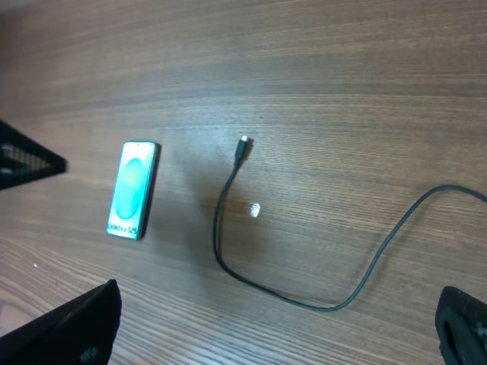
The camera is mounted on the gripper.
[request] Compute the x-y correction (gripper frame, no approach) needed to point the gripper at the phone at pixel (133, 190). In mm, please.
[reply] Shift 216 millimetres to the left and 140 millimetres down.
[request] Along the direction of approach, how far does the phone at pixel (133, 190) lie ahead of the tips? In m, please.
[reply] 0.360 metres in the pointing direction.
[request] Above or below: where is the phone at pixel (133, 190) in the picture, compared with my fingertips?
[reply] The phone at pixel (133, 190) appears above the fingertips in the picture.
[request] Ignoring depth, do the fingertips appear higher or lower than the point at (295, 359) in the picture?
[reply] The fingertips are higher in the picture.
